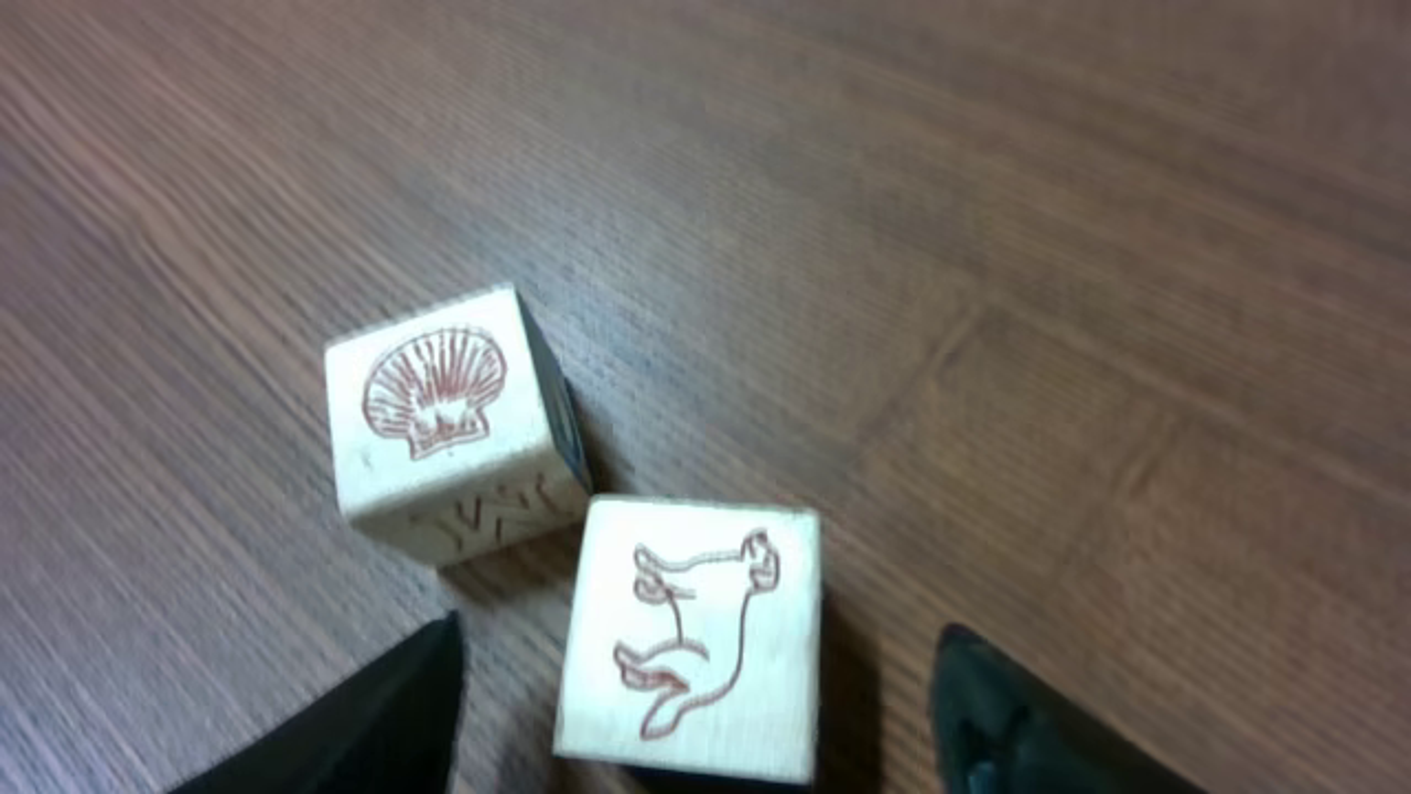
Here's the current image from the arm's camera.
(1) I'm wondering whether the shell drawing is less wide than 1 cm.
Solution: No
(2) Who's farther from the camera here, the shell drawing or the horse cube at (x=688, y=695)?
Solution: The shell drawing
